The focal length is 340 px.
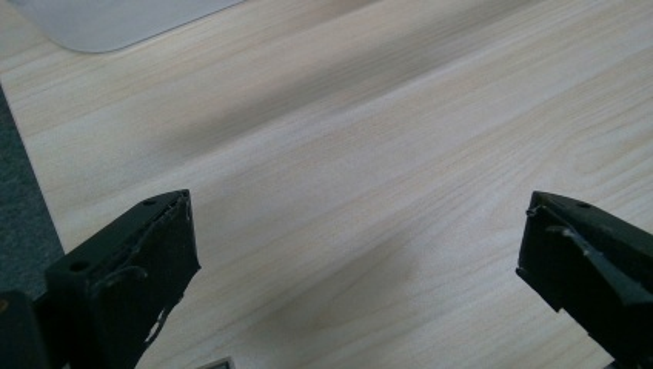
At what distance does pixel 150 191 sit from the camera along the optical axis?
5.33 inches

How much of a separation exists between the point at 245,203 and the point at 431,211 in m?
0.079

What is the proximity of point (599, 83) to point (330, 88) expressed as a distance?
0.135m

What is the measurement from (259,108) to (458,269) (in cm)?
10.9

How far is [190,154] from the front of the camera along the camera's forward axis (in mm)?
140

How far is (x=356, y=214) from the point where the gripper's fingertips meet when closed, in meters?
0.028

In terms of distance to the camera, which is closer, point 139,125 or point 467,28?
point 139,125

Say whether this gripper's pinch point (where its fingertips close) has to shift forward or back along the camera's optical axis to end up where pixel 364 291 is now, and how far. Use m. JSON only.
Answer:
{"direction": "forward", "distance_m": 0.021}

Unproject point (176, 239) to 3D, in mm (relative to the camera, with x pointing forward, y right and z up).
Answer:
(83, -37, -14)

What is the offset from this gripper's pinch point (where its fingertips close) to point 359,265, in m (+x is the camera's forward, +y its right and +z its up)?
(0.023, 0.004, -0.025)

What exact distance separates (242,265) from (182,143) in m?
0.057

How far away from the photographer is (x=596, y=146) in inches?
6.19

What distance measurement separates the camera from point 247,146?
5.61 inches

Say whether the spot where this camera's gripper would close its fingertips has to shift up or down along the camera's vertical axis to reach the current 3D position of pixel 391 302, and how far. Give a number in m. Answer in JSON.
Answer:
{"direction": "down", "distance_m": 0.040}

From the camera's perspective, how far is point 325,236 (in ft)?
0.452

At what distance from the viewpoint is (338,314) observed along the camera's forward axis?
132mm

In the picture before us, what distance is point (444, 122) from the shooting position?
0.153m

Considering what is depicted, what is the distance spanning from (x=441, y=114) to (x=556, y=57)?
0.071 metres

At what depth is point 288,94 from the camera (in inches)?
5.86

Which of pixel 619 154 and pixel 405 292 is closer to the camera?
pixel 405 292

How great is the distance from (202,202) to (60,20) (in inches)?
4.07

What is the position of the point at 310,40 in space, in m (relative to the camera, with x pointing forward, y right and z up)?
(0.155, -0.008, 0.067)

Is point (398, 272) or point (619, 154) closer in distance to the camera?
point (398, 272)

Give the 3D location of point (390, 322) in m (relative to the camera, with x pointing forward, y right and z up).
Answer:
(0.133, 0.025, -0.055)

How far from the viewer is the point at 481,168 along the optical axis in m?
0.150
